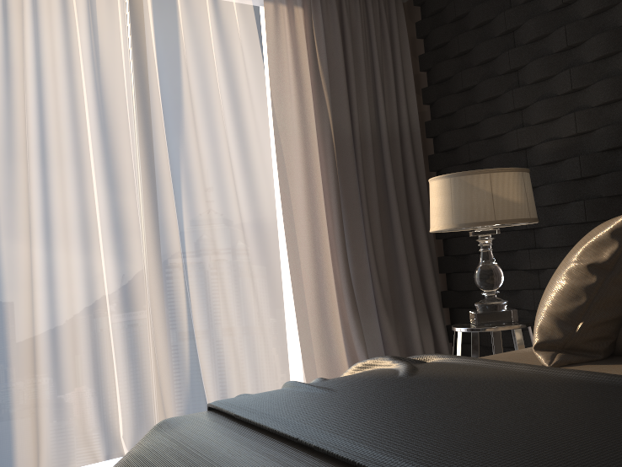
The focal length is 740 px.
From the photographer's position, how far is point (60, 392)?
3.23 meters

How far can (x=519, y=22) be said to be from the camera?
139 inches

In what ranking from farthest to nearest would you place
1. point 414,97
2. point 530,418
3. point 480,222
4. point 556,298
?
point 414,97
point 480,222
point 556,298
point 530,418

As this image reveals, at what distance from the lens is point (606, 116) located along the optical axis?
3.09m

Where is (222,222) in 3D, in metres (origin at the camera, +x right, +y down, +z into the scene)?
(-0.43, -0.06, 3.71)

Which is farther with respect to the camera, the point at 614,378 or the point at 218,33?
the point at 218,33

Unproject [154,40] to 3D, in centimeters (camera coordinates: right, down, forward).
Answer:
(-74, -92, 362)

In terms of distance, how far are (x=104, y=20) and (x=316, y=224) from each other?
1.41 meters

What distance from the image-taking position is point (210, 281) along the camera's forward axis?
3.62m

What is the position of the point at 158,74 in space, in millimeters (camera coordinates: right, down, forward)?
(-714, -749, 3553)

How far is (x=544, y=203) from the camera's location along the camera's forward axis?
3444 mm

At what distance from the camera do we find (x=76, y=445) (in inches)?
128

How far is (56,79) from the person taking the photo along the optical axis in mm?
3314

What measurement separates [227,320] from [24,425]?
99 centimetres

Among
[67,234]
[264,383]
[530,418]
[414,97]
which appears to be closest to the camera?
[530,418]

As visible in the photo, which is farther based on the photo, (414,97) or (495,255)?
(414,97)

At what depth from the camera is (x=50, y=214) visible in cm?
325

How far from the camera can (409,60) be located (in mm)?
4421

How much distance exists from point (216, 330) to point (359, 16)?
196cm

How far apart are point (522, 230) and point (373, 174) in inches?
37.0

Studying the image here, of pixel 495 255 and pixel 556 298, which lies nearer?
pixel 556 298

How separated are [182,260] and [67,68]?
98 centimetres

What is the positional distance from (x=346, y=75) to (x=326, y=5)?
0.40m
